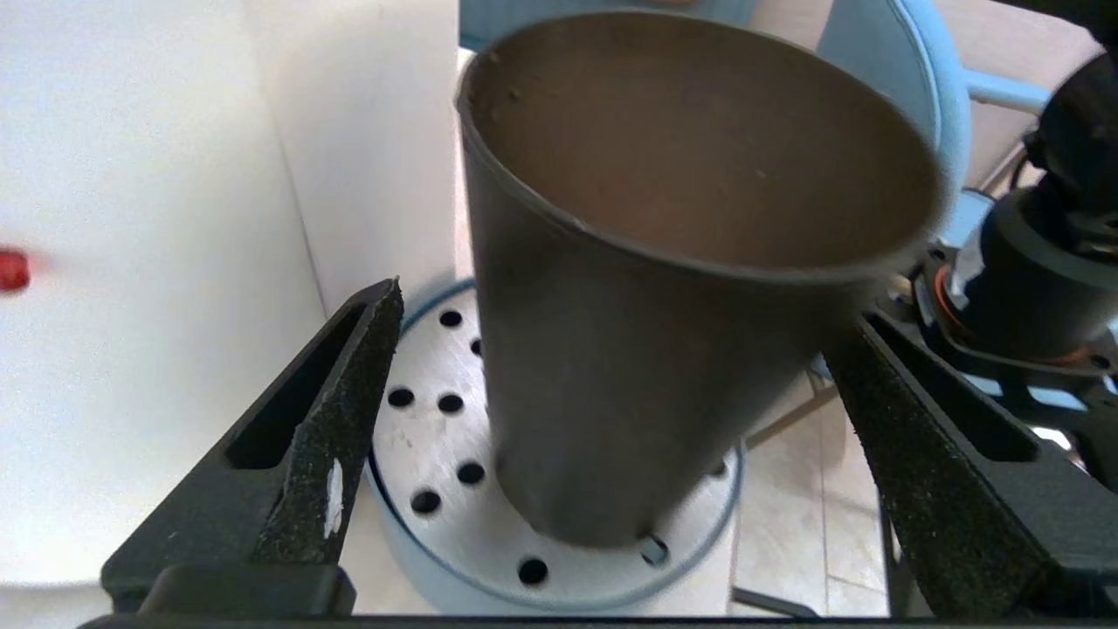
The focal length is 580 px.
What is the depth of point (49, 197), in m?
0.08
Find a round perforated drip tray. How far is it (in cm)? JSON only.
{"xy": [429, 438], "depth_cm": 17.2}
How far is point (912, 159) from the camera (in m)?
0.09
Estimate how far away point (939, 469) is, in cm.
8.3
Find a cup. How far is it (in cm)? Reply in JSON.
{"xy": [665, 350], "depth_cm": 8.0}
